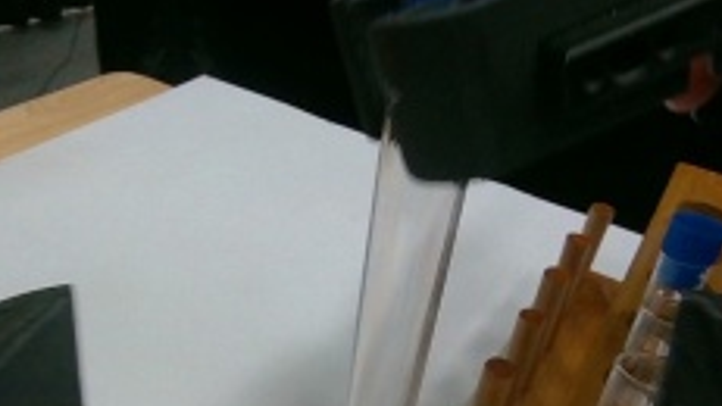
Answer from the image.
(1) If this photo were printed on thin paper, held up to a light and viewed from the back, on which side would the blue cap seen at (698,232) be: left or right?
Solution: Left
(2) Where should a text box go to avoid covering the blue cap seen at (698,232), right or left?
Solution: Left
